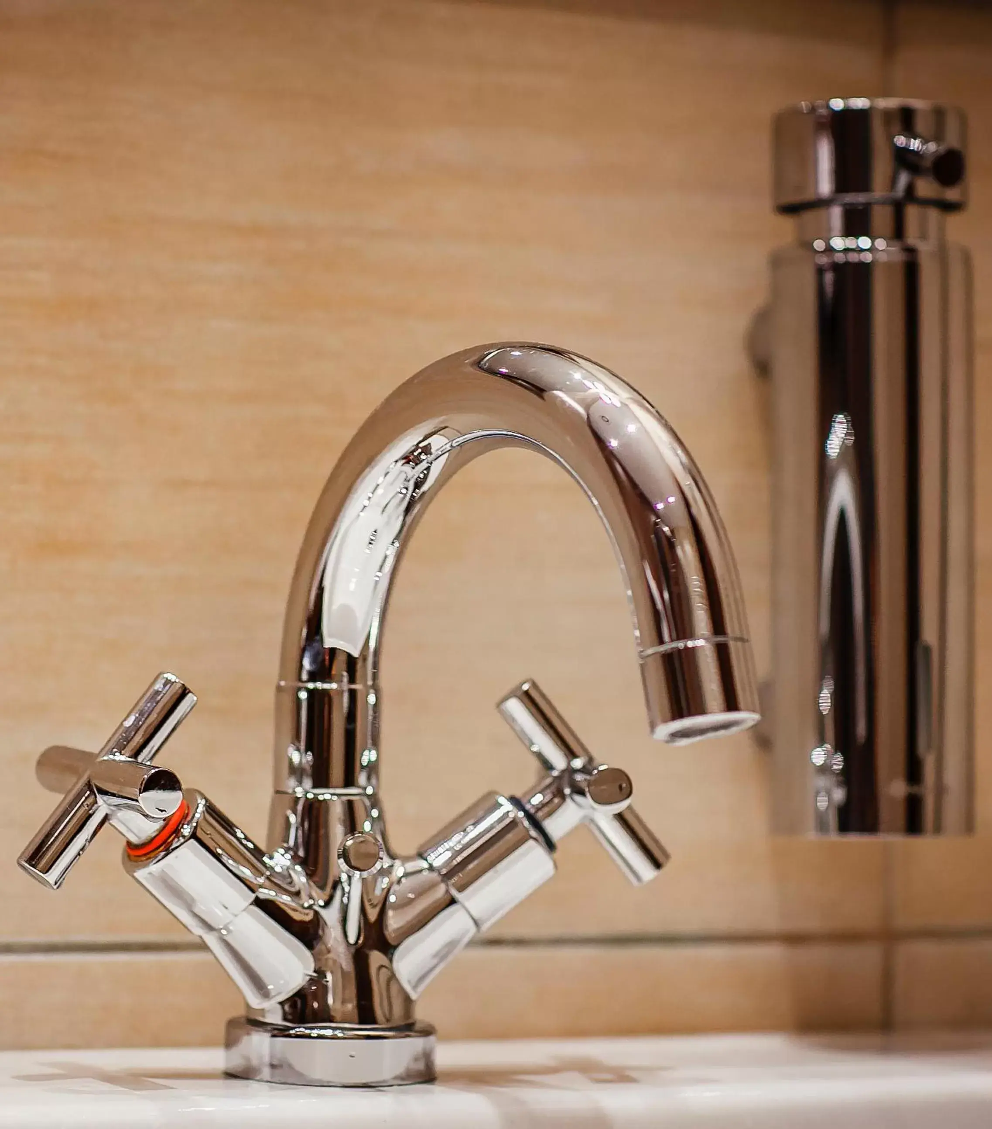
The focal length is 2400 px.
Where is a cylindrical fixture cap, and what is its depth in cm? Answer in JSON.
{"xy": [868, 153], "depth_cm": 66.5}
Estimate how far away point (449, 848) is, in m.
0.588
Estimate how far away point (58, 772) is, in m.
0.583
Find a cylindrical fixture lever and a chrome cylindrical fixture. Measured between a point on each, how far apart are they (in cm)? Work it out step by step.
Cylindrical fixture lever: pixel (581, 786), depth ≈ 58.8 cm
Chrome cylindrical fixture: pixel (871, 471), depth ≈ 66.6 cm
Offset across the image ≈ 11.5 cm
Depth offset = 66.6 − 58.8 = 7.8 cm
Straight-line distance = √(offset across the image² + depth offset²) = √(11.5² + 7.8²) = 13.9 cm
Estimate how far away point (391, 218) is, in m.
0.680
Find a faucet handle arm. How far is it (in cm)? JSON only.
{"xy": [110, 783], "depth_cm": 55.2}
